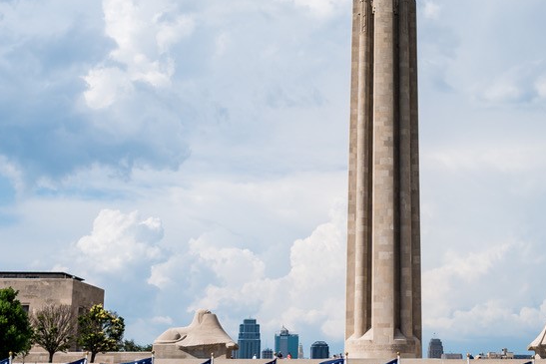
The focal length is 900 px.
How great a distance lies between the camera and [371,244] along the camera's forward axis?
63.8 m

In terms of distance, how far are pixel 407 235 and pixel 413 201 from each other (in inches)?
108

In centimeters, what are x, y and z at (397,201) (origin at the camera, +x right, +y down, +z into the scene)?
(877, 140, 6287)

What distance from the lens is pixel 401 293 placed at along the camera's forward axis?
6226 cm

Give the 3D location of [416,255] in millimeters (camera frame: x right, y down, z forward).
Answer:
(10187, 5219, 63448)

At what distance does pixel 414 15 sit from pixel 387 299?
21629 mm

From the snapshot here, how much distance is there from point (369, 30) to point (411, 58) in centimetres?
374

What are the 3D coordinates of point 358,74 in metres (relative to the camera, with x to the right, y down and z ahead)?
(6.41, -8.01, 66.66)

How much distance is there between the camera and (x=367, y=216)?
6444 centimetres

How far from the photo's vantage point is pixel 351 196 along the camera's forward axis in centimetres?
6564

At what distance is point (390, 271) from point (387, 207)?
14.4 feet

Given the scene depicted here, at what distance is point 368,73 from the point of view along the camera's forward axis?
65.8 meters

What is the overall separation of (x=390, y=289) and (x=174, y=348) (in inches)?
667

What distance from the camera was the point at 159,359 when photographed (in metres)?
65.1

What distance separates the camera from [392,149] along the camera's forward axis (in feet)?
207

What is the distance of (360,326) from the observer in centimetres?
6256

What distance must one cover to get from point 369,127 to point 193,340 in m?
20.2

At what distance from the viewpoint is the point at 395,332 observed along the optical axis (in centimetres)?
6095
